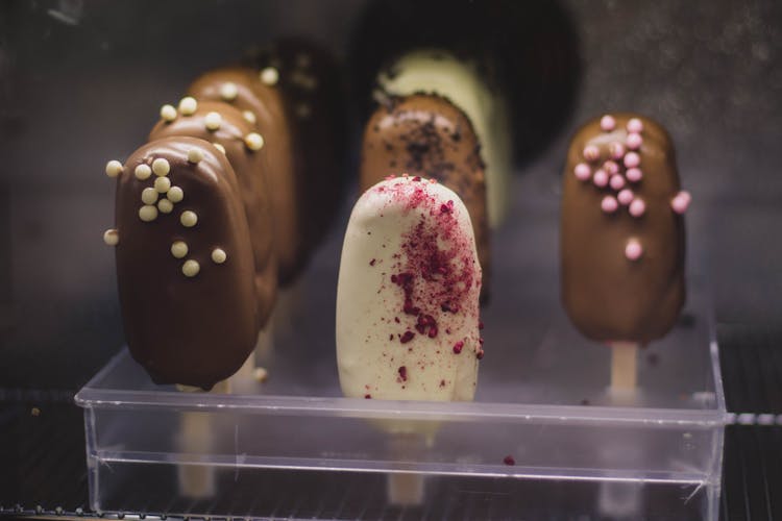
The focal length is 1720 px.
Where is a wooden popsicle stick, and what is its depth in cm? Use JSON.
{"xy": [197, 444], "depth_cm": 60.6}
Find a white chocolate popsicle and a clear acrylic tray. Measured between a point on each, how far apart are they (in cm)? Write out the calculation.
White chocolate popsicle: pixel (408, 295), depth ≈ 58.4 cm
Clear acrylic tray: pixel (425, 439), depth ≈ 59.8 cm
Difference in the image plane ≈ 5.1 cm
Depth difference = 59.8 - 58.4 = 1.4 cm
Distance = sqrt(difference in the image plane^2 + depth difference^2) = sqrt(5.1^2 + 1.4^2) = 5.3 cm
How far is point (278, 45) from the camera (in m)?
0.690
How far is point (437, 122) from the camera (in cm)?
62.5
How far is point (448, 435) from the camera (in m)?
0.595
